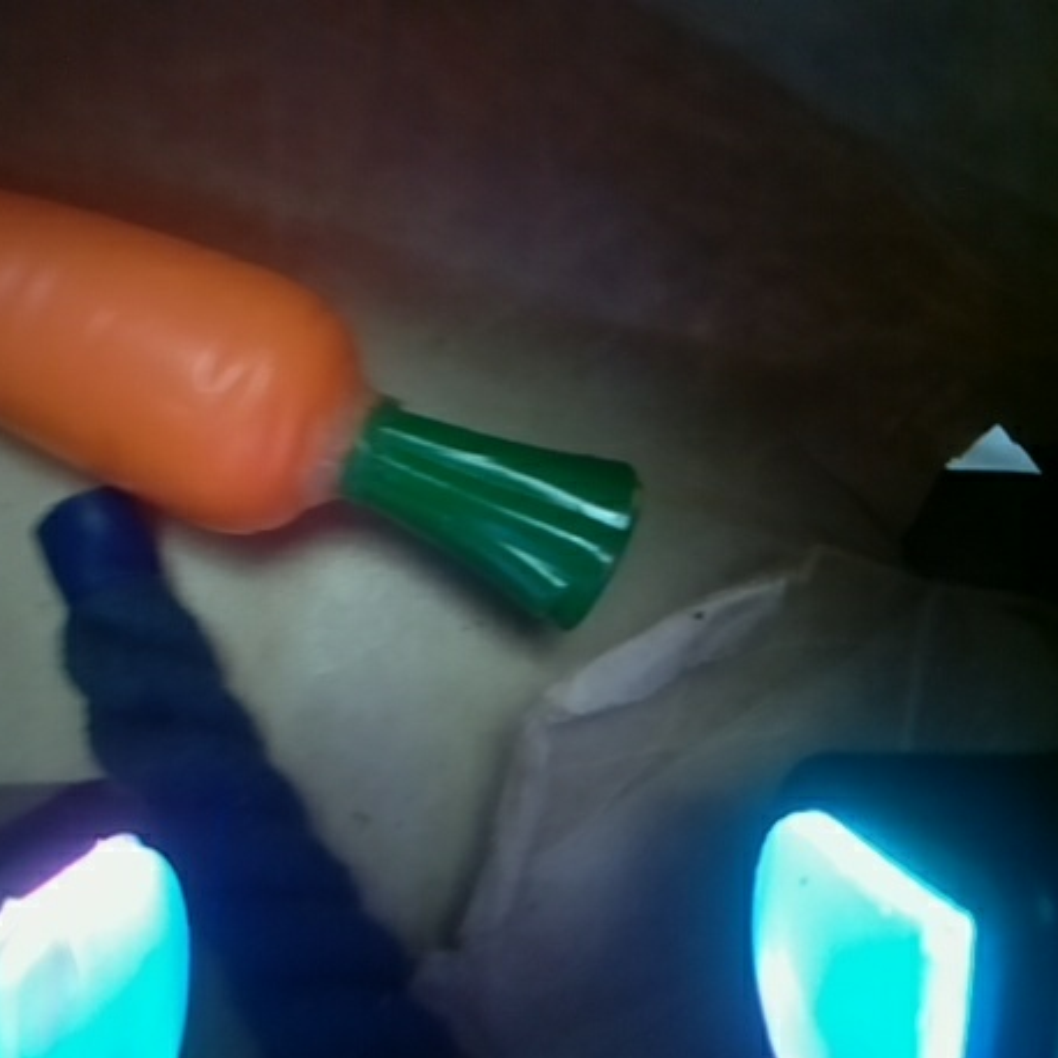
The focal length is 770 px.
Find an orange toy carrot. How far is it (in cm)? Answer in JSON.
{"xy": [165, 364], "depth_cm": 7.4}
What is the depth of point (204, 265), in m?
0.076
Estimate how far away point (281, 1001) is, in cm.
7.3
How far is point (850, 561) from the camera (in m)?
0.093
